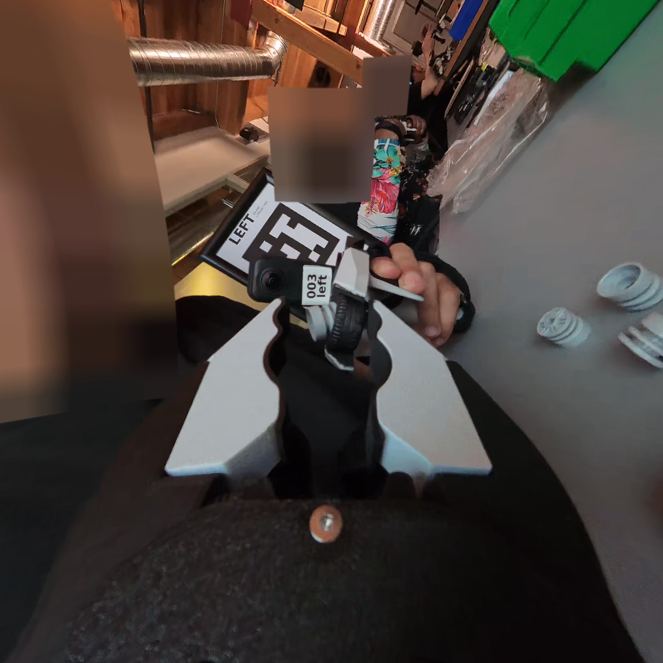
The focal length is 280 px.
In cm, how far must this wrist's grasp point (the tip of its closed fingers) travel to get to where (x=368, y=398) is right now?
24.9

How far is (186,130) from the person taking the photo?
3309 mm

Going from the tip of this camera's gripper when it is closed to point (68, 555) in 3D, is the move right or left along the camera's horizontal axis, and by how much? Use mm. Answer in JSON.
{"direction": "left", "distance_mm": 45}

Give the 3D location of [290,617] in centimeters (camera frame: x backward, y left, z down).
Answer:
(-4.0, 0.6, 4.1)

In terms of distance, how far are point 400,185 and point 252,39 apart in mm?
3746

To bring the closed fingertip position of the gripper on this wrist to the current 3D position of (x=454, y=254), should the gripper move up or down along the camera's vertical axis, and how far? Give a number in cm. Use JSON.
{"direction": "up", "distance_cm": 8.9}

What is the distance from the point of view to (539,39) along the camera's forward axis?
0.250 metres

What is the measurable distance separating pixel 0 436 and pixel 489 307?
427 mm

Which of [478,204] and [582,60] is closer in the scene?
[582,60]

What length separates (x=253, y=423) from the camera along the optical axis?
0.237 feet

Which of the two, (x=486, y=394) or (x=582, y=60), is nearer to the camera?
(x=486, y=394)

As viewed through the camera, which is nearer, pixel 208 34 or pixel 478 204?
pixel 478 204

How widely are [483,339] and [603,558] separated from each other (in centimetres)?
14.9

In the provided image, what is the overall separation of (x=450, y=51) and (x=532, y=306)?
2998 millimetres

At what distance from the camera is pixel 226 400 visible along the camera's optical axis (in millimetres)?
79

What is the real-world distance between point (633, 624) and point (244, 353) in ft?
0.492

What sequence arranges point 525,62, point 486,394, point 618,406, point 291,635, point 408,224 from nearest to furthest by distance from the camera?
point 291,635 → point 486,394 → point 618,406 → point 525,62 → point 408,224

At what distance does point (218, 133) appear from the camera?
3.569 meters

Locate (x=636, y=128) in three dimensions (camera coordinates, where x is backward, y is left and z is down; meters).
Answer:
(-0.183, -0.200, -0.134)

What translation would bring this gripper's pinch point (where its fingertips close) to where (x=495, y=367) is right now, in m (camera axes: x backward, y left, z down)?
(-0.046, -0.117, 0.041)

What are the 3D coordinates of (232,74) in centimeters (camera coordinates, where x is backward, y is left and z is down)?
(-268.8, 95.9, -248.5)

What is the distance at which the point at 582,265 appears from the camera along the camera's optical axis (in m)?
0.170

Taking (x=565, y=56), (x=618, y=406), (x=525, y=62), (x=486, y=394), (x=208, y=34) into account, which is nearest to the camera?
(x=486, y=394)

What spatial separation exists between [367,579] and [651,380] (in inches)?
5.59

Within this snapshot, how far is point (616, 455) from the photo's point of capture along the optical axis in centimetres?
11.1

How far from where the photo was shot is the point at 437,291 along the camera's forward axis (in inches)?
8.76

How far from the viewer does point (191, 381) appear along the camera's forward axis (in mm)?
86
